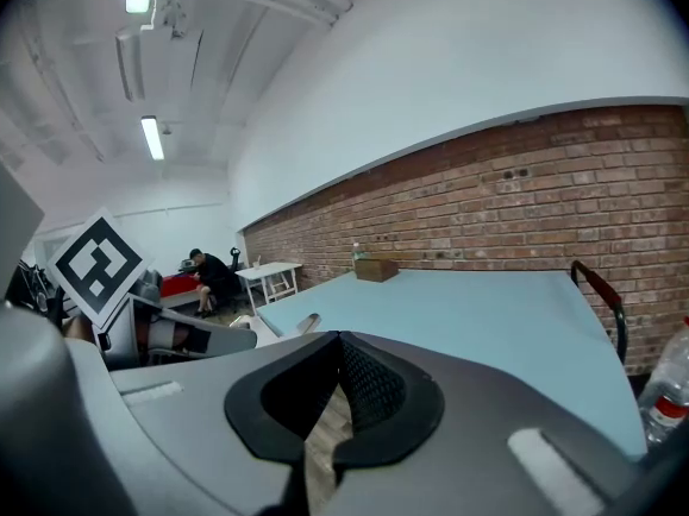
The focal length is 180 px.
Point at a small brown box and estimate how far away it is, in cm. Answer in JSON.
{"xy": [377, 270], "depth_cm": 91.0}
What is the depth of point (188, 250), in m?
3.18
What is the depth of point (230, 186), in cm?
361.9
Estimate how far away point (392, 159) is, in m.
0.96
